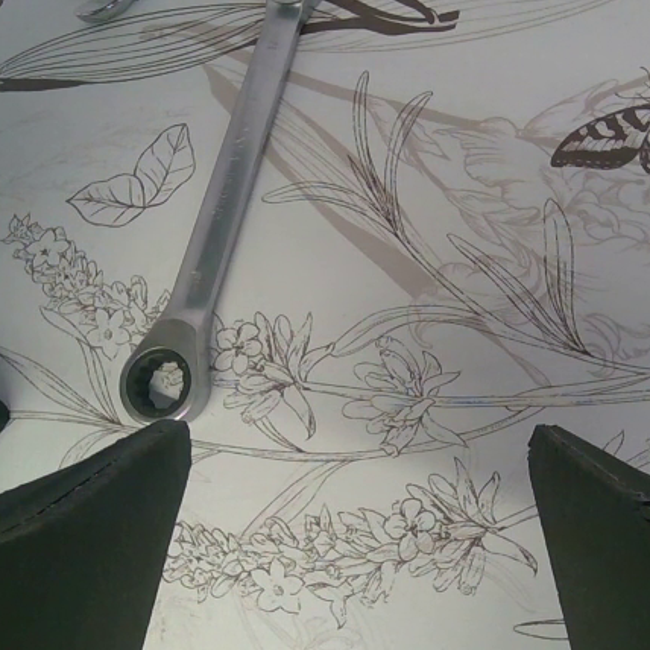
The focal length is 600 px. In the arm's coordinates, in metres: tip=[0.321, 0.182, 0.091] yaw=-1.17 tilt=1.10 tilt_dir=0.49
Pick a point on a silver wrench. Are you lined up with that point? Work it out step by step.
Silver wrench: pixel (175, 342)
Where the gripper would land if lowered vertically: (391, 457)
Gap right in the image ~ -0.085 m
Gap up in the image ~ 0.047 m
Image right, in the arm's axes = (cos(yaw), sin(yaw)) = (cos(-1.17), sin(-1.17)) = (0.390, -0.921)
Image up, in the arm's axes = (-sin(yaw), cos(yaw)) = (0.921, 0.390)
Move = gap right * image right + gap up * image up = -0.085 * (0.390, -0.921) + 0.047 * (0.921, 0.390) = (0.010, 0.097) m
New position = tip + move = (0.321, 0.182) + (0.010, 0.097) = (0.331, 0.279) m
Length of the move = sqrt(0.010**2 + 0.097**2) = 0.098 m
Lined up (within 0.02 m)? 0.098 >= 0.02, so no
